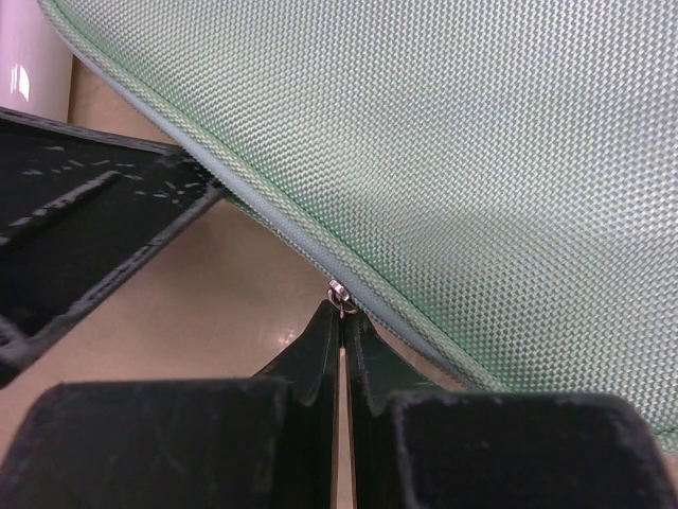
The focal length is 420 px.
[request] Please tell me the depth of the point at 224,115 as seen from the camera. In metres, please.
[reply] Looks like 0.12 metres.
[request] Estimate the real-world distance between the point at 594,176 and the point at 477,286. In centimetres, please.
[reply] I'd say 4 centimetres.
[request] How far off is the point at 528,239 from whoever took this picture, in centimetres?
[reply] The depth is 11 centimetres.
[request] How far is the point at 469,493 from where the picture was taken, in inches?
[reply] Its depth is about 1 inch.
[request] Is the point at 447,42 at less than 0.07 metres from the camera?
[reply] No.
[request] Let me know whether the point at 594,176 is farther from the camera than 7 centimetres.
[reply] Yes.
